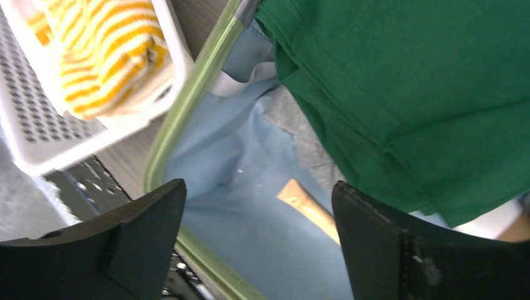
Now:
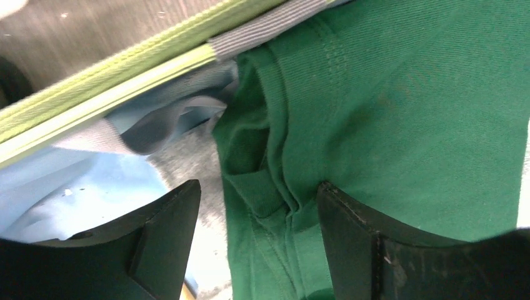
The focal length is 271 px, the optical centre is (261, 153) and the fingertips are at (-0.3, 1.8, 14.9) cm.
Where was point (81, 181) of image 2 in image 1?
[241, 151]
